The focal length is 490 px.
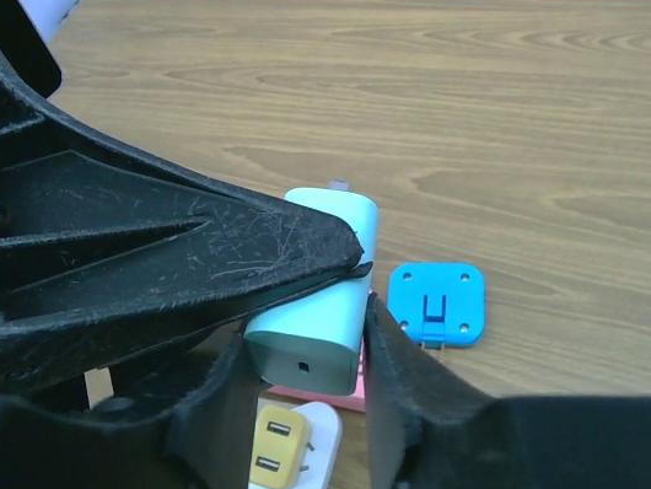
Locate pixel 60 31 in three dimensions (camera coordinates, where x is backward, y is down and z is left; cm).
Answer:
(-66.0, -29.0, 36.1)

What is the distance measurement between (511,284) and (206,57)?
0.413 m

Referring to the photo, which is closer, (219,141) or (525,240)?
(525,240)

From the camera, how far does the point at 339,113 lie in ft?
1.488

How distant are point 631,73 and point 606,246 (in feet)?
0.540

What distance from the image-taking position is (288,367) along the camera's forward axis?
0.400ft

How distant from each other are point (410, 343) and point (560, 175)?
31.5 cm

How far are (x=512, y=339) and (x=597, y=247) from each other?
9.0 cm

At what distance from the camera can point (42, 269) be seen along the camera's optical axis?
10.3 centimetres

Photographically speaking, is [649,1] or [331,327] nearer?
[331,327]

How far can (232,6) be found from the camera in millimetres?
581

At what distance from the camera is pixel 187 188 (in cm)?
11.8

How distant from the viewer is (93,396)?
37.7 cm

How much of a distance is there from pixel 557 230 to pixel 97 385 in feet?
1.210

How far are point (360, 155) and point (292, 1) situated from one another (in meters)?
0.248

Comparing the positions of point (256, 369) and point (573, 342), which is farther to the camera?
point (573, 342)

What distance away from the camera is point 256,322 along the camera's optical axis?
112 mm

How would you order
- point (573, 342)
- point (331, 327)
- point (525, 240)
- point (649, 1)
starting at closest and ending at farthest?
point (331, 327) < point (573, 342) < point (525, 240) < point (649, 1)

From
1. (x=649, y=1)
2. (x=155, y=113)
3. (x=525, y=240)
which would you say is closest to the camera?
(x=525, y=240)

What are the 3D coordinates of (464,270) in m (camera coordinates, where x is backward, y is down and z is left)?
(-0.333, 0.018, -0.096)

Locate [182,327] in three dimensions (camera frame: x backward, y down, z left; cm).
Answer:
(-10.2, 1.7, 3.0)

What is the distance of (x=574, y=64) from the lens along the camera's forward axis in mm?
412

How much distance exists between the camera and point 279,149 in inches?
17.77
